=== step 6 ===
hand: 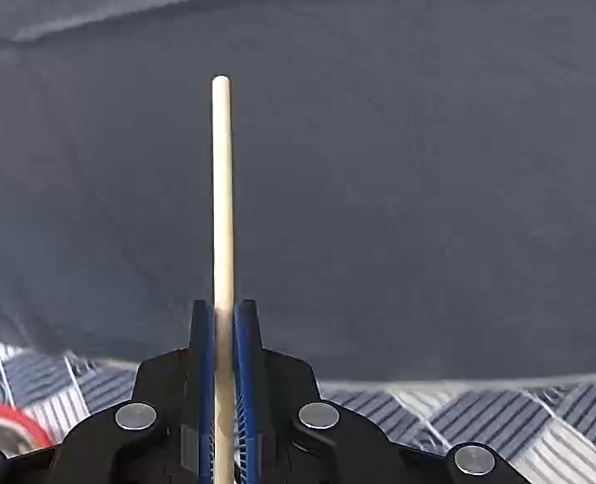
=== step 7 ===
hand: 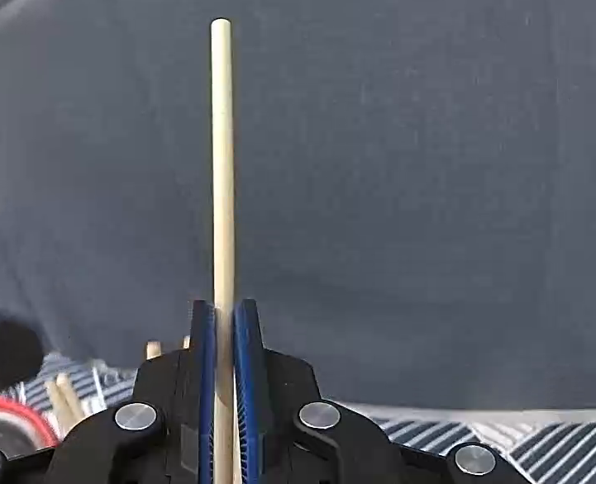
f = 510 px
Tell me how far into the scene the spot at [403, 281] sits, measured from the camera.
Somewhere near 27.8 cm.
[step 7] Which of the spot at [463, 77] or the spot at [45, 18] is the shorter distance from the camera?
The spot at [463, 77] is the nearer one.
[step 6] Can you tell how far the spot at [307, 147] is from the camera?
24.9 cm from the camera.
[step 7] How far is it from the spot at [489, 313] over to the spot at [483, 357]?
I'd say 3.6 cm.
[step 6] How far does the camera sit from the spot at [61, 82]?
Close to 24.2 cm.
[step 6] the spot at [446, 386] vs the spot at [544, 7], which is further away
The farther one is the spot at [446, 386].
